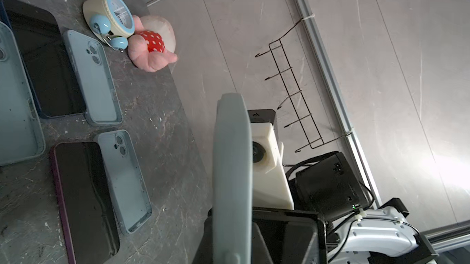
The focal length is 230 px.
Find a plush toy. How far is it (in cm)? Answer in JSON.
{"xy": [151, 43], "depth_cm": 53.3}
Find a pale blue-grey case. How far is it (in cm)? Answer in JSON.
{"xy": [130, 200], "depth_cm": 37.4}
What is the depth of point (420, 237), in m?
0.369
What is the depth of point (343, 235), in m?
0.314
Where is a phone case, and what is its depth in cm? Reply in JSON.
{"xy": [85, 49], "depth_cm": 39.5}
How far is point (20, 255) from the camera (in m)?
0.213
